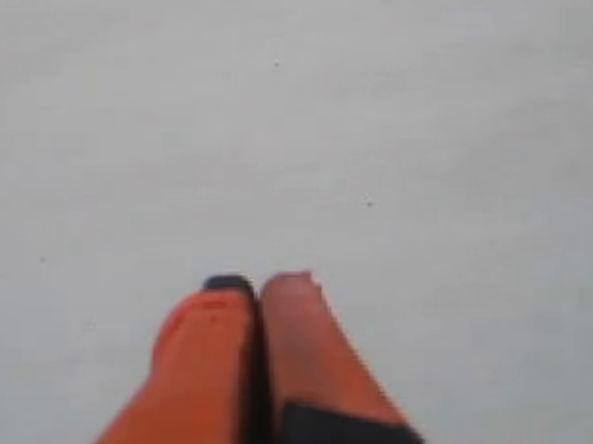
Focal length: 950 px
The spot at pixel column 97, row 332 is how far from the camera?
34.8 cm

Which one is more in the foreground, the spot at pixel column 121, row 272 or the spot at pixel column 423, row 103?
the spot at pixel column 121, row 272

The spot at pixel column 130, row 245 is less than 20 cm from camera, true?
no

